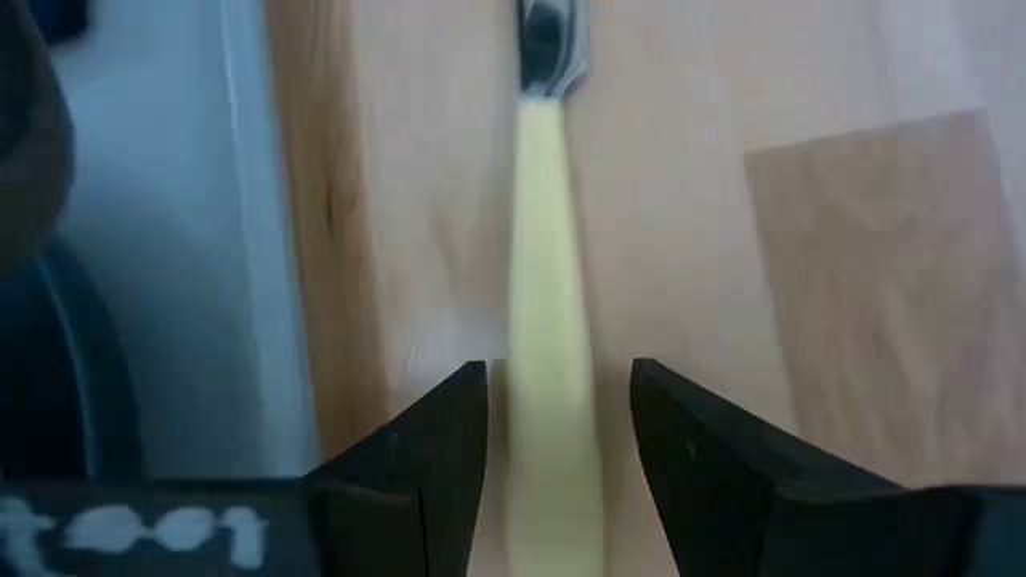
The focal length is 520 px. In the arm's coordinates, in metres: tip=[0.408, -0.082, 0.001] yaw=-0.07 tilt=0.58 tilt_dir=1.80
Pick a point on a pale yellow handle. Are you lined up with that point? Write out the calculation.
Pale yellow handle: pixel (550, 274)
Going straight down, the gripper lands at: (564, 384)
Error right in the picture ~ -0.003 m
Error up in the picture ~ 0.023 m
Picture right, in the arm's axes = (cos(yaw), sin(yaw)) = (cos(-0.07), sin(-0.07)) = (0.998, -0.070)
Picture up, in the arm's axes = (-sin(yaw), cos(yaw)) = (0.070, 0.998)
Move = error right * picture right + error up * picture up = -0.003 * (0.998, -0.070) + 0.023 * (0.070, 0.998) = (-0.001, 0.023) m
Goal = tip + move = (0.408, -0.082) + (-0.001, 0.023) = (0.407, -0.059) m
Distance to move = sqrt((-0.001)**2 + 0.023**2) = 0.023 m
Lined up (within 0.02 m)? 0.023 >= 0.02, so no
